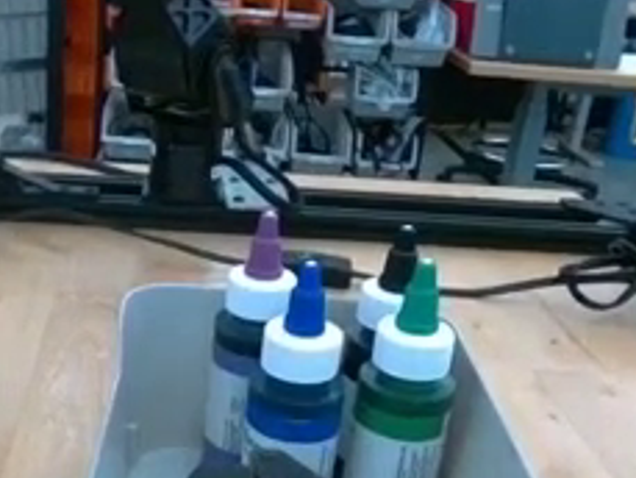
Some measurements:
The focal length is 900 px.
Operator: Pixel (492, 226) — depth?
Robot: about 29.1 in
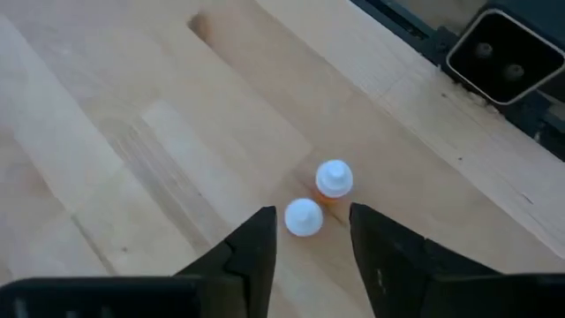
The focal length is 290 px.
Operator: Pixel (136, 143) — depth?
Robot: about 7.1 in
